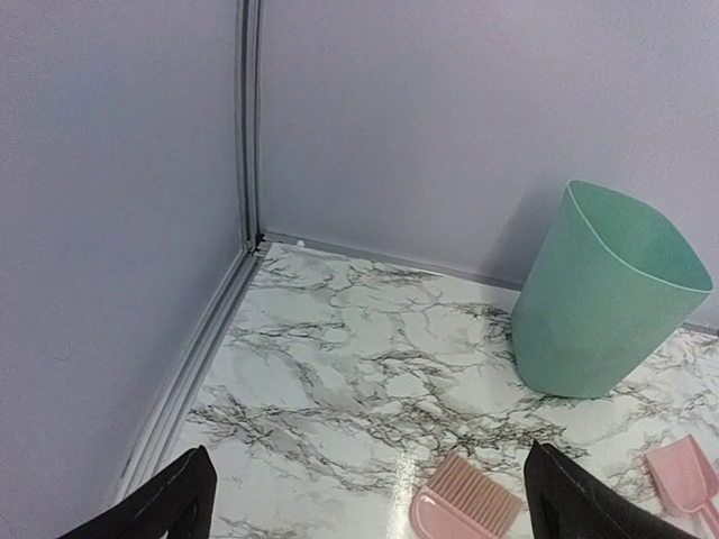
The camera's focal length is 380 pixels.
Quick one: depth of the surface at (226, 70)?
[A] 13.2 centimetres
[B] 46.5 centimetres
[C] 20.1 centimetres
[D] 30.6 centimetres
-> [B]
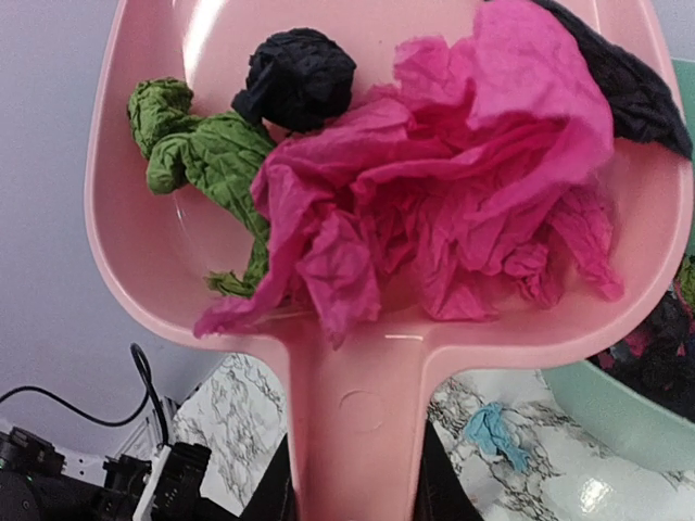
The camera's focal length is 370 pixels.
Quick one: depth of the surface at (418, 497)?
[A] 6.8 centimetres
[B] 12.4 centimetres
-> [A]
